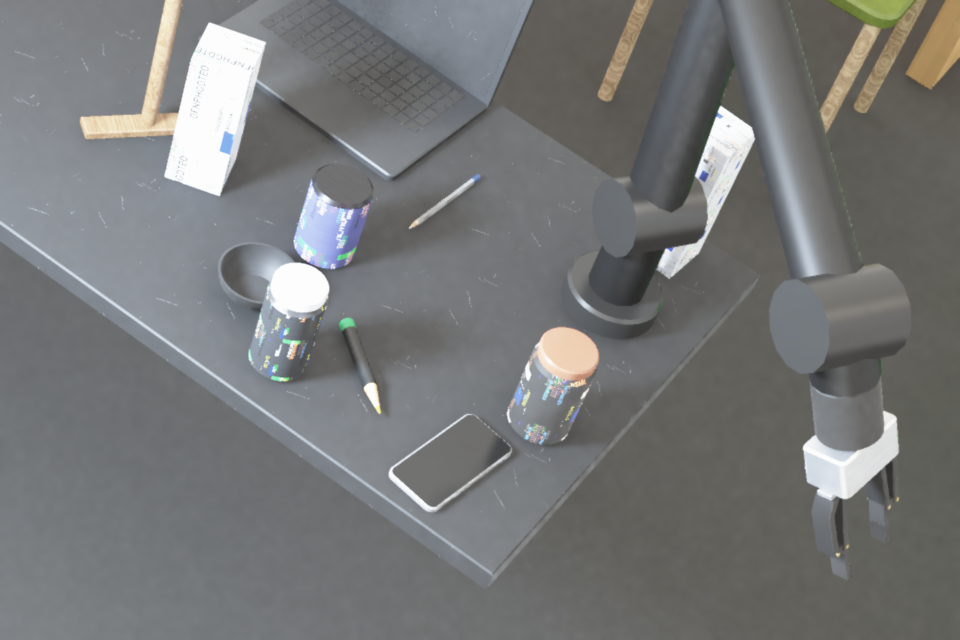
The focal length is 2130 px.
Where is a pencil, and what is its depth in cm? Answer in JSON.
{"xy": [446, 201], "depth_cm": 265.5}
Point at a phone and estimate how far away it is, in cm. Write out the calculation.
Position in the image: (450, 462)
Edge pixels: (432, 438), (468, 486)
Apparent size = √((468 - 432)² + (486 - 438)²) = 60 px
Actual size ≈ 7.1 cm
Distance from the camera = focal length × actual size / apparent size = 2130 × 7.1 / 60 = 252.1 cm
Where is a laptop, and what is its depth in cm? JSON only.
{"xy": [384, 68], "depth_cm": 278.6}
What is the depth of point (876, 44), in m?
4.26
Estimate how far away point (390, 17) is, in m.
2.82
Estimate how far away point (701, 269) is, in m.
2.71
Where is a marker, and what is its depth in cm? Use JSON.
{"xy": [360, 360], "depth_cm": 242.3}
